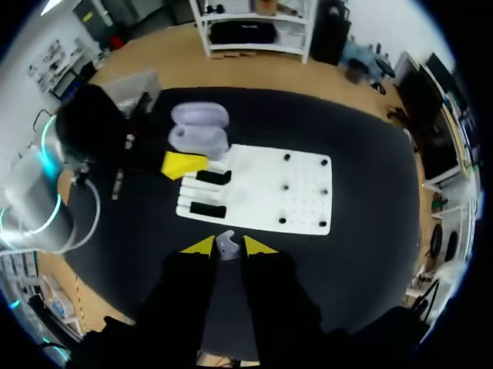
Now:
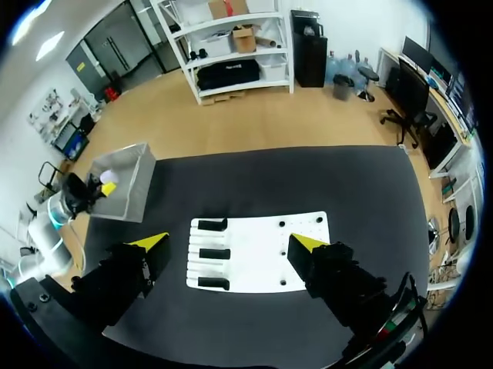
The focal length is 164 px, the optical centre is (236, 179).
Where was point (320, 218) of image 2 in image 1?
[325, 161]
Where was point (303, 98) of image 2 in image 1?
[314, 71]
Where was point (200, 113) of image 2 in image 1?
[208, 65]
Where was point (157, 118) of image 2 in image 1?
[162, 66]
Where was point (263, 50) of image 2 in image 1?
[283, 16]
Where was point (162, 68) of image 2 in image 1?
[174, 20]
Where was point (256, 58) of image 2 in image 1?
[274, 22]
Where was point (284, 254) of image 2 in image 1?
[287, 188]
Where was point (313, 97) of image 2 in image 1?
[325, 72]
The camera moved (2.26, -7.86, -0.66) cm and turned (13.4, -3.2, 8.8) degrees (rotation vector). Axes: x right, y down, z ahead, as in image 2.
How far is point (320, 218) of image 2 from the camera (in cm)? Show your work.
Same point in image 1: (325, 161)
Lens distortion: too large to triangulate
Depth by eye ≈ 29.5 cm
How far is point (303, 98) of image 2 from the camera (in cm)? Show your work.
Same point in image 1: (314, 71)
Lens distortion: too large to triangulate
Depth by eye ≈ 157.4 cm
